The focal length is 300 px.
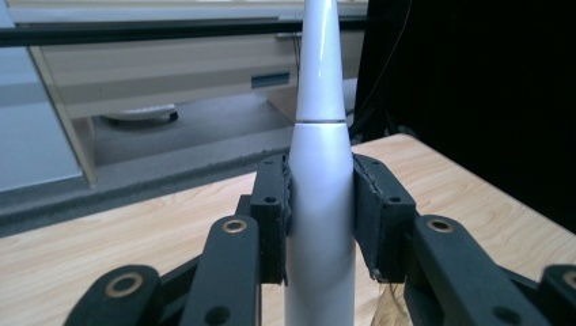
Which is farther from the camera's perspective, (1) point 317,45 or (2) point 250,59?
(2) point 250,59

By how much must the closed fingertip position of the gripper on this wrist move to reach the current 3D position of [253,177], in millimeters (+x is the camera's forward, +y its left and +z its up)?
(367, 66, -15)

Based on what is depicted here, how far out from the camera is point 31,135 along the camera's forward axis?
3.501ft

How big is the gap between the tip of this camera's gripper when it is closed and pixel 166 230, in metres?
0.325

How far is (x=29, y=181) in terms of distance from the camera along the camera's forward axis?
1148mm

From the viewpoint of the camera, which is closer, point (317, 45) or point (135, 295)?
point (135, 295)

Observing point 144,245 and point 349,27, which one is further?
point 349,27

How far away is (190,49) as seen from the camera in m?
1.213

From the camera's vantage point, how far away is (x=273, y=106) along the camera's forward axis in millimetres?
2027

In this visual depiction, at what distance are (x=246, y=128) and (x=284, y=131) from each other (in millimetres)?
227

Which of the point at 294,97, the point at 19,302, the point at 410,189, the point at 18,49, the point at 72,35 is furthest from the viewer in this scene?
the point at 294,97

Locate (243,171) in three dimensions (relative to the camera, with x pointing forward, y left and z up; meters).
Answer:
(1.431, 0.215, -0.041)

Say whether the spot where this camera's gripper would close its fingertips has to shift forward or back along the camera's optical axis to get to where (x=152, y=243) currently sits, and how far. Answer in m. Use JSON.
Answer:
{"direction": "forward", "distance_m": 0.249}

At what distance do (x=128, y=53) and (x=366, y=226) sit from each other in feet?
4.217

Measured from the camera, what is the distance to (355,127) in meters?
1.524

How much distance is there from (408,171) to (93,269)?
483 mm

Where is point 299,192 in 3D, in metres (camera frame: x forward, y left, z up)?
(0.095, -0.004, -0.009)

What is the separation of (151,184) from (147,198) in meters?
0.093

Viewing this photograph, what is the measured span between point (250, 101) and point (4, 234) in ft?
4.768

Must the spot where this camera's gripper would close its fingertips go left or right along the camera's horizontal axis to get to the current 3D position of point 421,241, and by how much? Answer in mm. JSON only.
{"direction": "right", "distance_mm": 21}

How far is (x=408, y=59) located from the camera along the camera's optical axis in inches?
51.70

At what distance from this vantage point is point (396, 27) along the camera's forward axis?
48.45 inches

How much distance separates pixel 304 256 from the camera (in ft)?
0.312

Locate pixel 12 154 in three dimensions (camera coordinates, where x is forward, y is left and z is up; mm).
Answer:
(1073, 1009, 33)

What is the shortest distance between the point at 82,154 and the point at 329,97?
1395 mm

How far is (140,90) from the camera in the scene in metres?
1.213

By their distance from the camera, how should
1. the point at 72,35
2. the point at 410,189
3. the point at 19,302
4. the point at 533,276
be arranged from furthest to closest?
the point at 72,35 → the point at 410,189 → the point at 533,276 → the point at 19,302
